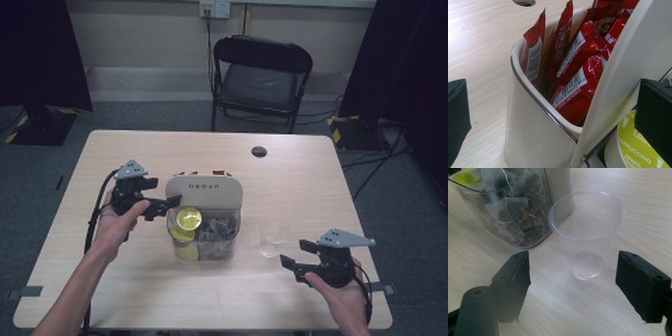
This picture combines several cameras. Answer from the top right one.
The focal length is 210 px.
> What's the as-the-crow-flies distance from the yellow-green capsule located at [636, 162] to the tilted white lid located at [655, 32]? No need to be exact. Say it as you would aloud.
eight centimetres
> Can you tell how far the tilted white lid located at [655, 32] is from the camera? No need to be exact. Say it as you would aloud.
seven centimetres
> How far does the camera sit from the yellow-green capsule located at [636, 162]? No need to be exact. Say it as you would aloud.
thirteen centimetres
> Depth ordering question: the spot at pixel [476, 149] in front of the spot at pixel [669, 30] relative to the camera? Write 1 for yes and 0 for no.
0
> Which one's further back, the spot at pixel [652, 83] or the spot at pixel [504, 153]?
the spot at pixel [504, 153]
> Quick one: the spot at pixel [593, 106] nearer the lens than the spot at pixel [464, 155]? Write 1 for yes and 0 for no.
1
